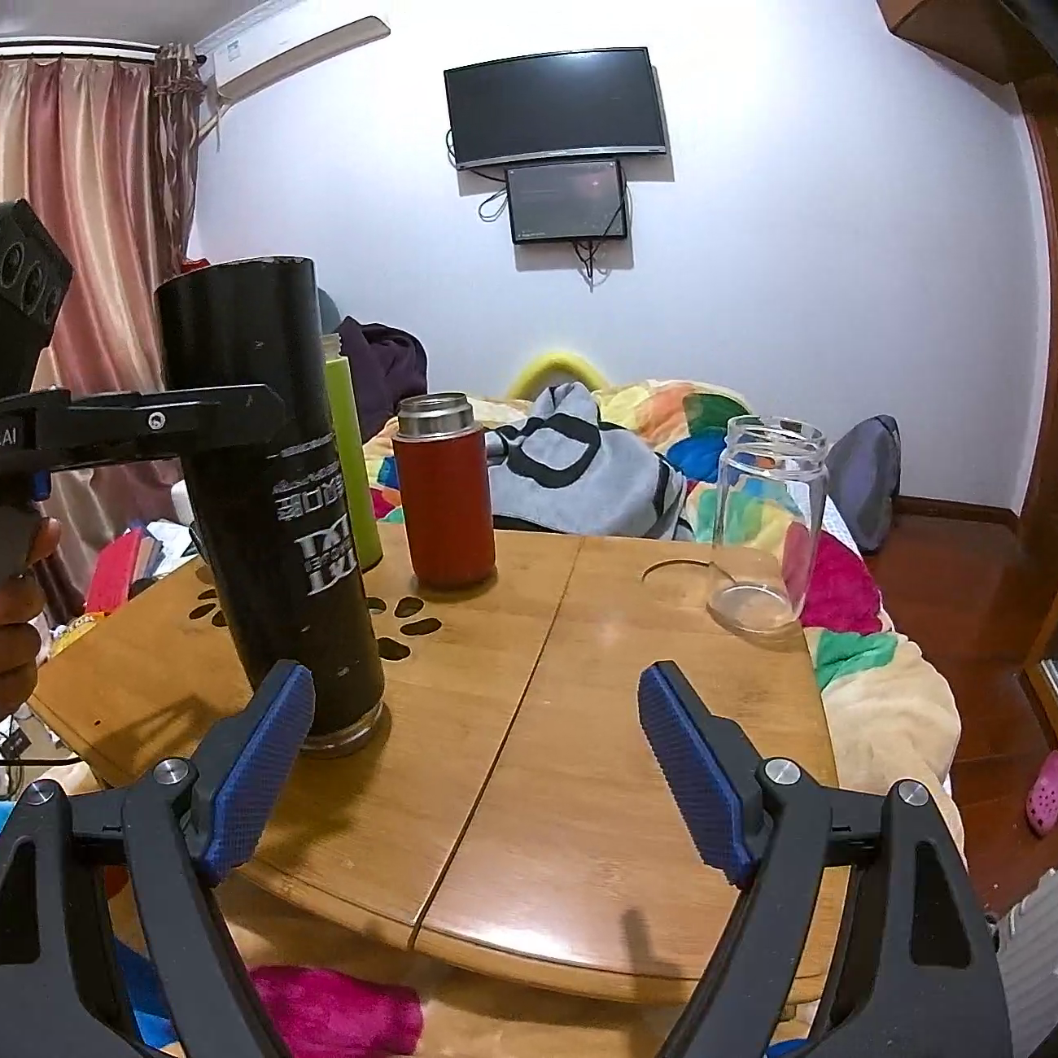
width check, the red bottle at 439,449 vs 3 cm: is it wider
Yes.
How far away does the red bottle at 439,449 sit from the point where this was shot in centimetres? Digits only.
30.0
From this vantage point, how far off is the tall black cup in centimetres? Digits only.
13.3
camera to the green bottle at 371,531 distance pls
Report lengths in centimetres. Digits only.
38.2
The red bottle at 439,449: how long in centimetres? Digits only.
12.9
